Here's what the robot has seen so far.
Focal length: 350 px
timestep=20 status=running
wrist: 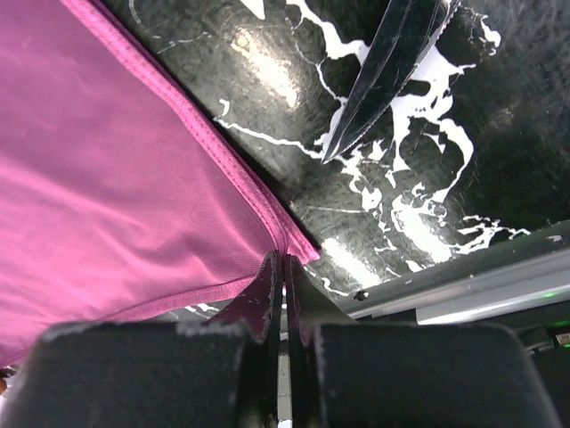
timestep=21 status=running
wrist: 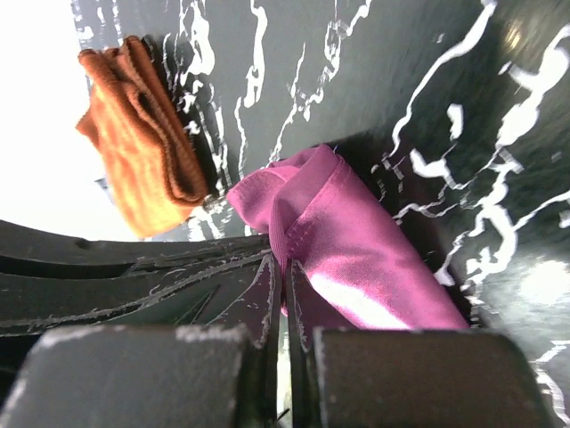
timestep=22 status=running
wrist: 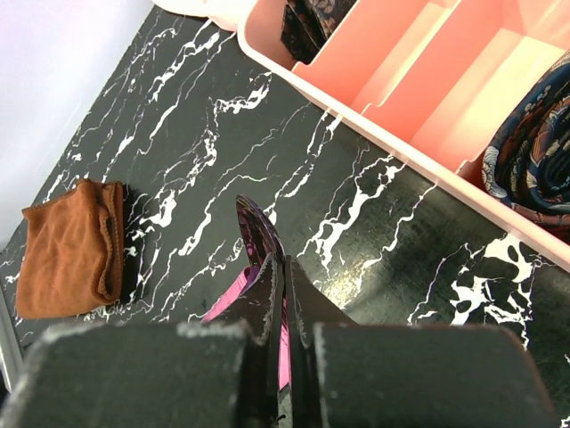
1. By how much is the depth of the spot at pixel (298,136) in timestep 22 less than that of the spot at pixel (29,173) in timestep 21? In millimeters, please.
190 mm
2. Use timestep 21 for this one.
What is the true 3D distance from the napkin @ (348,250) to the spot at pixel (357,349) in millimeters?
120 mm
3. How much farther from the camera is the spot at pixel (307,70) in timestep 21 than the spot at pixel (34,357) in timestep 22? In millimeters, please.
132 mm
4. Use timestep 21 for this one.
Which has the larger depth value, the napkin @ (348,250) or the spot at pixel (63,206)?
The spot at pixel (63,206)
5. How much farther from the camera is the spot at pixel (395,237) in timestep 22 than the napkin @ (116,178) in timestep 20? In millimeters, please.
78 mm
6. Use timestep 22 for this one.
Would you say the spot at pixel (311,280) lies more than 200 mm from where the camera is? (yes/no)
No
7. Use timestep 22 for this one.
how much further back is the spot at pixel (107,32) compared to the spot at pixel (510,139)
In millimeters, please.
332 mm
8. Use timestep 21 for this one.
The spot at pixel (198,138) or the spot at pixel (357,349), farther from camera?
The spot at pixel (198,138)
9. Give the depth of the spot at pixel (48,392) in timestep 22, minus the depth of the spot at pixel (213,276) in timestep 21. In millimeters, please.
-105 mm
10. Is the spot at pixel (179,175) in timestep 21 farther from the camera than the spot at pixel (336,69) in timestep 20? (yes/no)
Yes
